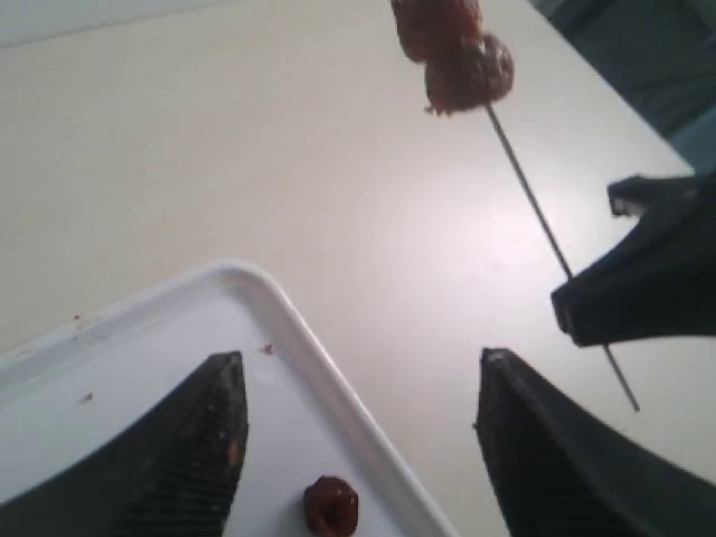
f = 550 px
[request] whats the distance to the tray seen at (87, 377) from the gripper fingers
I need it in inches. Round it.
[reply] Roughly 7 in.
[request] State the distance between the gripper fingertips and the thin grey metal skewer. I need it in inches. Round it.
[reply] Roughly 15 in.
